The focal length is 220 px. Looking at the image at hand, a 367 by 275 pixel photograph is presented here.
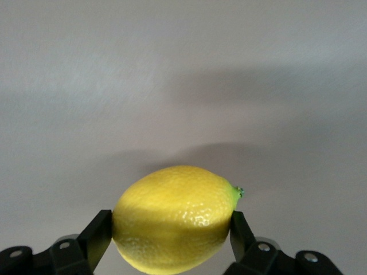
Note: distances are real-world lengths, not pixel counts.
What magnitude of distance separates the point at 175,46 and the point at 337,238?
0.25 meters

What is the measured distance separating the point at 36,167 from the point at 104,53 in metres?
0.13

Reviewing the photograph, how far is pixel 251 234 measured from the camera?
12.2 cm

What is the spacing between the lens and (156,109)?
200 mm

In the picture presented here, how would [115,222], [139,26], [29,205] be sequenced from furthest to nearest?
[29,205] → [139,26] → [115,222]

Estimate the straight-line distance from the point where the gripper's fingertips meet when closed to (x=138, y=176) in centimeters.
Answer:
6.9

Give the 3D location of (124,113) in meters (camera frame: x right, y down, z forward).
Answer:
(-0.055, -0.024, 0.201)

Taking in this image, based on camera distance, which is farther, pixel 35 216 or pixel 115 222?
pixel 35 216

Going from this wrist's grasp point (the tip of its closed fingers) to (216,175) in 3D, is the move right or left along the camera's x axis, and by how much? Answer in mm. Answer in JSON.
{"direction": "right", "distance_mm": 33}

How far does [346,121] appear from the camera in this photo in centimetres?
20.1

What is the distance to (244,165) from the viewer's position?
214mm

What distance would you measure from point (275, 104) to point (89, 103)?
0.17m

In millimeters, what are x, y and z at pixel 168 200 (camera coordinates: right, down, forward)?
(-10, 37, 133)

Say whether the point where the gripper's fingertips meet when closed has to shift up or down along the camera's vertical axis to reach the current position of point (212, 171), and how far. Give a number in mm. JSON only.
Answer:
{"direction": "up", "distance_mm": 32}

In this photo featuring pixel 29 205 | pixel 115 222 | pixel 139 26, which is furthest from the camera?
pixel 29 205

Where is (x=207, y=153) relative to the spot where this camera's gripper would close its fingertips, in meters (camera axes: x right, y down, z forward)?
(0.031, -0.049, 0.047)

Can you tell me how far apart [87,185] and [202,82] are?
5.91 inches

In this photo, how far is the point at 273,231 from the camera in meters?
0.23

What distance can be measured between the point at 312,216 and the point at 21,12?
1.068ft

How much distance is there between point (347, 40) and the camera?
7.24 inches

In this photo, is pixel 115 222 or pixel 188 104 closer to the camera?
pixel 115 222

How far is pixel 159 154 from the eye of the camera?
211mm

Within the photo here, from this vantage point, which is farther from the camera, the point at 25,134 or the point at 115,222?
the point at 25,134

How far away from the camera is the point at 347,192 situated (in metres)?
0.22

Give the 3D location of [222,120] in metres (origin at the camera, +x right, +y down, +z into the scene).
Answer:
(0.034, -0.018, 0.203)

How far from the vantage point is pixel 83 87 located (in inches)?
7.69

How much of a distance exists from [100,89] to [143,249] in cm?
13.8
